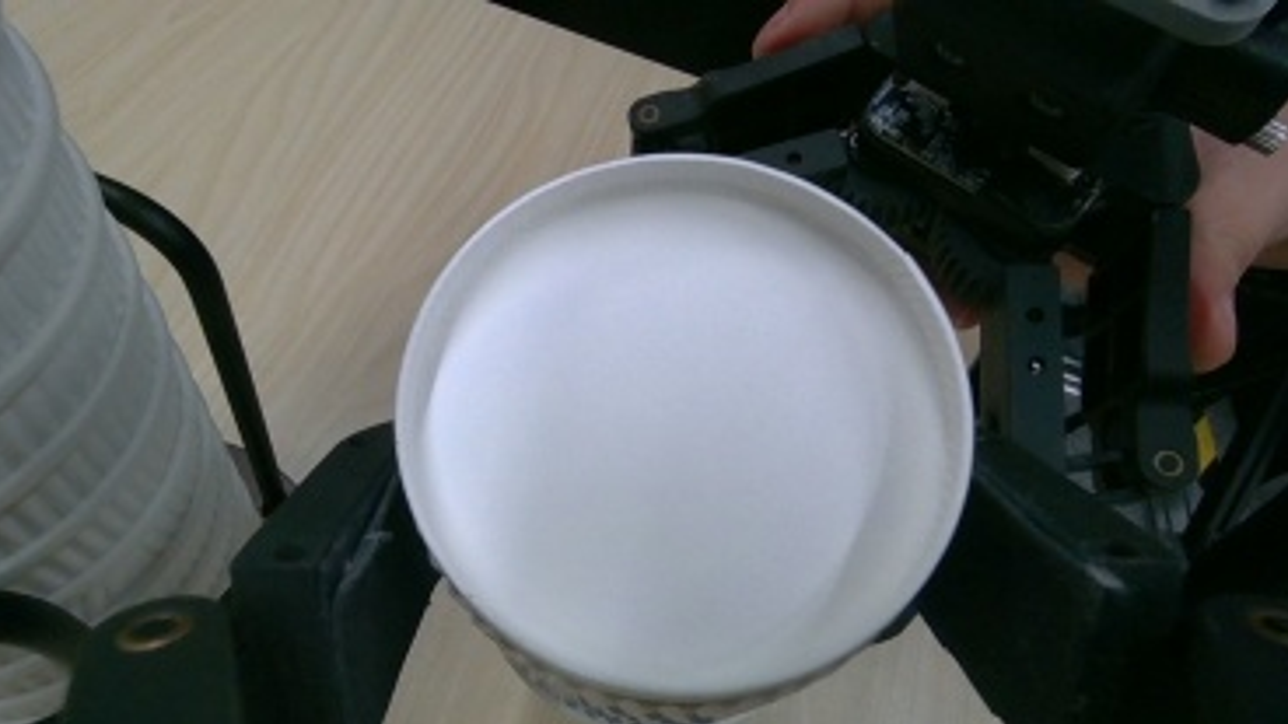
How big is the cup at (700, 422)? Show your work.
True size ≈ 5.7 cm
Edge pixels: (434, 555), (935, 305)
Size in the image = √((935 - 434)² + (555 - 305)²) = 560 px
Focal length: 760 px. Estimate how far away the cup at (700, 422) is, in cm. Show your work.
Depth = focal length · true size / size in the image = 760 · 5.7 / 560 = 7.7 cm
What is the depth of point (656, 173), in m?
0.081
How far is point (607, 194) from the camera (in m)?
0.081
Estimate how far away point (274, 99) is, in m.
0.343
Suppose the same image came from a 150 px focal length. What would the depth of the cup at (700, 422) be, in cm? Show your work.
Depth = focal length · true size / size in the image = 150 · 5.7 / 560 = 1.5 cm
